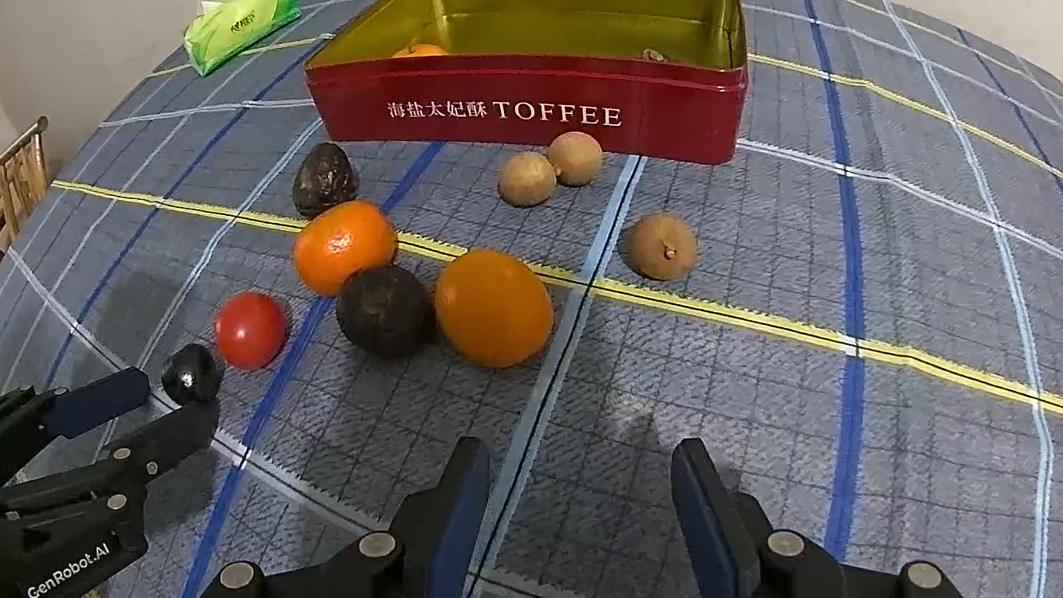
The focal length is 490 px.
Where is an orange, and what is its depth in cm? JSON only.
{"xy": [495, 314], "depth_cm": 14.9}
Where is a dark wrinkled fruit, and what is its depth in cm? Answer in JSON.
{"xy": [327, 181], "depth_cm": 19.9}
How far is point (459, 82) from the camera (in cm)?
20.5
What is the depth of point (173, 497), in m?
0.14
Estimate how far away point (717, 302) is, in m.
0.18
